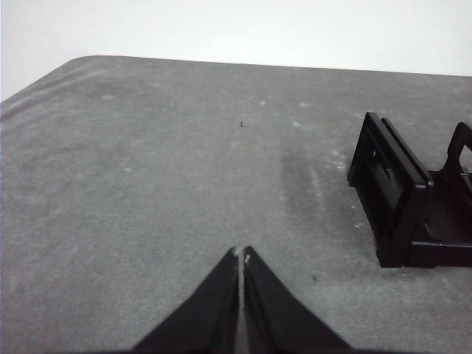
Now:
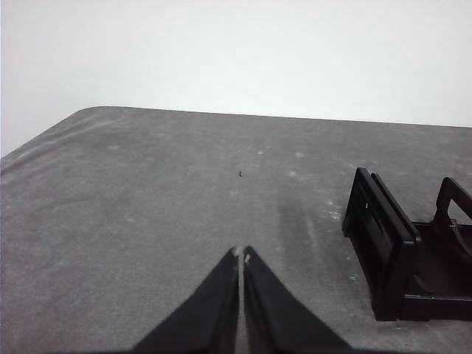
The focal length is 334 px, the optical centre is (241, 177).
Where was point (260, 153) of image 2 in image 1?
[262, 103]
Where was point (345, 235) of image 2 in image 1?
[350, 185]
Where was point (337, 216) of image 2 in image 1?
[342, 166]
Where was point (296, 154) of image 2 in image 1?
[300, 104]
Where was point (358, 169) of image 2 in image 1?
[367, 114]
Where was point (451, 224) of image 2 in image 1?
[462, 172]
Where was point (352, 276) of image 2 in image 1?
[356, 225]
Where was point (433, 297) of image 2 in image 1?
[441, 244]
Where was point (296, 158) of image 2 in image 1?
[300, 108]
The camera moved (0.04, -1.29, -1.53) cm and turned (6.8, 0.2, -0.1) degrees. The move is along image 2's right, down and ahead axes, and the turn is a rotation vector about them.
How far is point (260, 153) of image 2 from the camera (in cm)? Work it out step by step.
In image 1: (262, 103)
Lens distortion: small
Corrected for the turn = (262, 103) rotated by (-6.8, -0.2, 0.1) degrees = (261, 144)
Shift in y = 144 − 153 = -9 px, too small to triangulate
Estimated depth ≈ 54.8 cm
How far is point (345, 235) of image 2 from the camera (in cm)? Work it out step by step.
In image 1: (350, 185)
Lens distortion: small
Corrected for the turn = (350, 185) rotated by (-6.8, -0.2, 0.1) degrees = (350, 225)
Shift in y = 225 − 235 = -10 px
Pixels from centre = 225 − 177 = 48 px
Depth = (focal length × move down − pixels from centre × move ahead) / shift = (334 × (-1.29) − 48 × (-1.53)) / (-10) = (-430.86 − (-73.44)) / (-10) = -357.42 / (-10) = 35.7 cm
